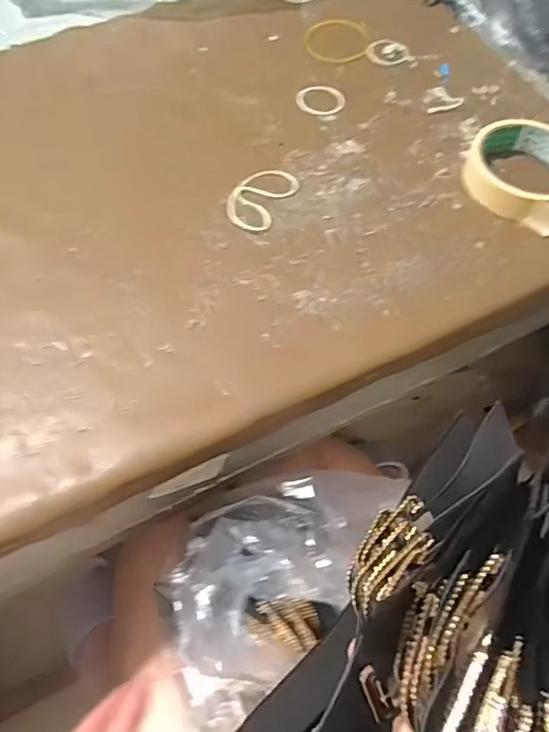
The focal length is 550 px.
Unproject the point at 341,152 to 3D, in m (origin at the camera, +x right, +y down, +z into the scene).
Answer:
(0.058, -0.184, 0.473)

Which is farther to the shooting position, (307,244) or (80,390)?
(307,244)

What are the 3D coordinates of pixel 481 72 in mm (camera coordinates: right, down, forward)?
(202, -286, 535)

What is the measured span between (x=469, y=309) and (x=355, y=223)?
112 millimetres

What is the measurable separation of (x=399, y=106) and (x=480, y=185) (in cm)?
12.3

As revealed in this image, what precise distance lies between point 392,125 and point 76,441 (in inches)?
14.88

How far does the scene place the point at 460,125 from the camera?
1.616 feet

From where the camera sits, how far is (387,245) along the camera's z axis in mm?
422

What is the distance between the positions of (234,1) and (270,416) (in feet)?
1.597

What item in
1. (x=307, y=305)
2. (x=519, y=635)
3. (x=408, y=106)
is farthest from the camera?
(x=408, y=106)

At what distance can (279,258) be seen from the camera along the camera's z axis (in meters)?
0.413

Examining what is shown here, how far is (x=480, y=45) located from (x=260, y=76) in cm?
22.4

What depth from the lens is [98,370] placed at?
0.362 meters

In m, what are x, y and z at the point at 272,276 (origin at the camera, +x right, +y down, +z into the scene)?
(-0.002, -0.066, 0.404)

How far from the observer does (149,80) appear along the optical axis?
51.9 cm

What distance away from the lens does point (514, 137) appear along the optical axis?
467 millimetres

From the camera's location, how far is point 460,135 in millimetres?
485

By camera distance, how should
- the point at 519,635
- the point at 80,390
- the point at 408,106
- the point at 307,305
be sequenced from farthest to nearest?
the point at 408,106
the point at 307,305
the point at 80,390
the point at 519,635

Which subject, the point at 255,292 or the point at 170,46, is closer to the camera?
the point at 255,292

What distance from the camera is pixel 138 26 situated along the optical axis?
1.866 feet

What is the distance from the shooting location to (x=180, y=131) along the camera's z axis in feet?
1.598

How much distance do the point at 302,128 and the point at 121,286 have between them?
224 mm

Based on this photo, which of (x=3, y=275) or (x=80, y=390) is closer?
(x=80, y=390)
